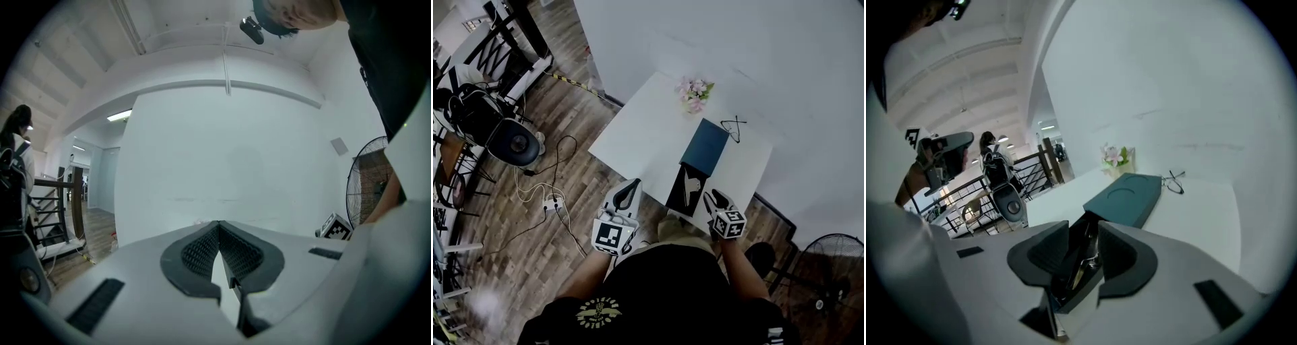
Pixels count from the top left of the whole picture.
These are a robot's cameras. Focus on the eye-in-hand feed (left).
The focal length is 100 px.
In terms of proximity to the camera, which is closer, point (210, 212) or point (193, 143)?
point (210, 212)

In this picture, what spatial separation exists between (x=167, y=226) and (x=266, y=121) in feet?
3.916

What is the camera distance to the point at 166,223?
26.54 inches

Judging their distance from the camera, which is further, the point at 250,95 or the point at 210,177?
the point at 250,95

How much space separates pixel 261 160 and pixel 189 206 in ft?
2.121

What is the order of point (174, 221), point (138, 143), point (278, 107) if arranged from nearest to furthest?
point (174, 221), point (138, 143), point (278, 107)

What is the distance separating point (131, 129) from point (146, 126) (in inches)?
7.42

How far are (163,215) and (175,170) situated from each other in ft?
1.155

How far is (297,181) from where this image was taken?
73.3 centimetres

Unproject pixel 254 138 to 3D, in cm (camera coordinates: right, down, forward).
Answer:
(31.0, -26.9, 78.0)

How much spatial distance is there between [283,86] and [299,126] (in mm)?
532

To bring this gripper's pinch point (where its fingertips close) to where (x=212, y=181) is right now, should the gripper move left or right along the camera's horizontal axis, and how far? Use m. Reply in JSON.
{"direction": "left", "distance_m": 0.035}

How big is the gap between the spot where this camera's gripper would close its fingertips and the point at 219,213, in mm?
628

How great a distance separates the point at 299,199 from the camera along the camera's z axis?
27.94 inches

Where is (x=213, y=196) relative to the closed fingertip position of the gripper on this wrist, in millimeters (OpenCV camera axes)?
(-25, 129, 597)

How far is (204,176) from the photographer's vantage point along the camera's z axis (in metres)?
0.729

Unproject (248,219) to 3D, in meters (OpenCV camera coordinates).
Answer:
(0.238, 0.355, 0.682)

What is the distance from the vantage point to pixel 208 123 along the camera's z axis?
2.604 feet

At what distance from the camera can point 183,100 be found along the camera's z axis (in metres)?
0.831

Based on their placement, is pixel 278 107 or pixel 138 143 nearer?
pixel 138 143

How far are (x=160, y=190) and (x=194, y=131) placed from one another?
0.535 meters

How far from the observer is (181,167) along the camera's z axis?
2.423 ft

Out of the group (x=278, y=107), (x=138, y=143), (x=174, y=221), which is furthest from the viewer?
(x=278, y=107)

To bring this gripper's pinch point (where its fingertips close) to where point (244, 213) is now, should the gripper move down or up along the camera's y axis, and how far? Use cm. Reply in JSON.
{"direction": "down", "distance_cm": 24.9}

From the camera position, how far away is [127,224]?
0.662m

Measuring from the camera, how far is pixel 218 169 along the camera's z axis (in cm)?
73.8

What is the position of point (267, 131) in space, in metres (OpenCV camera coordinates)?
(0.439, -0.350, 0.793)
